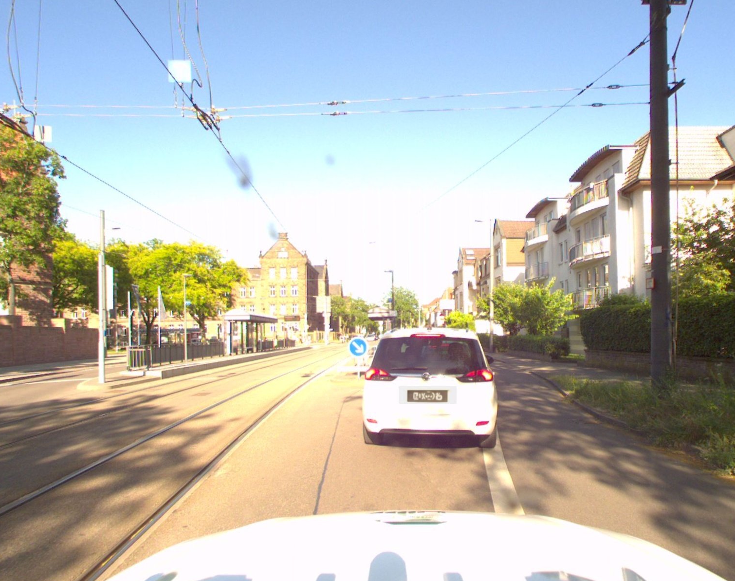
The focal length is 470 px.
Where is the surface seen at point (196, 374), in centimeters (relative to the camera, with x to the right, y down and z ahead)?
(-704, 354, 2008)

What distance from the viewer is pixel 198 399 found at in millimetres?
11835

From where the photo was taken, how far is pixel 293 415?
9031 millimetres

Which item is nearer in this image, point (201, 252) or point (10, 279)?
point (10, 279)

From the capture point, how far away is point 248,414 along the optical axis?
9.40m

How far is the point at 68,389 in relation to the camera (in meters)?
14.5

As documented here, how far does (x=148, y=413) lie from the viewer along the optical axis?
9865 mm

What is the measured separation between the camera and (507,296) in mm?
33325

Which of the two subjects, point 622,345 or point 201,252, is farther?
point 201,252

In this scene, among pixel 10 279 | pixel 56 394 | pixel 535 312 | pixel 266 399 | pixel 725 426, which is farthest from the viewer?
pixel 10 279

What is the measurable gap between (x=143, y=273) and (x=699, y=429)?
5882cm

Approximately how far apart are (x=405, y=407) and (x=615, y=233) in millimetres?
22890

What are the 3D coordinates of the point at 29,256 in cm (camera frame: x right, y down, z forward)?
(-2265, -212, 3403)

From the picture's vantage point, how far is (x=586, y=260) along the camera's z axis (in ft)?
87.7

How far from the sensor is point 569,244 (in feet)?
100

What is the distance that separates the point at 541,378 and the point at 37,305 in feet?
132

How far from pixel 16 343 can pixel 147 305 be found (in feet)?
87.7

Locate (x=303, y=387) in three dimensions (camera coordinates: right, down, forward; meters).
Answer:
(-1.83, 2.86, 13.93)

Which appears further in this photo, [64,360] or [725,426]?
[64,360]

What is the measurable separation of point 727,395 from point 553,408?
429 cm

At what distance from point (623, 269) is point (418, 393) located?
22.3 metres

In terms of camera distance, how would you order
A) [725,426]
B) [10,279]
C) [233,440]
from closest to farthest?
[725,426], [233,440], [10,279]

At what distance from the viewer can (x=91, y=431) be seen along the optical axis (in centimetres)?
810
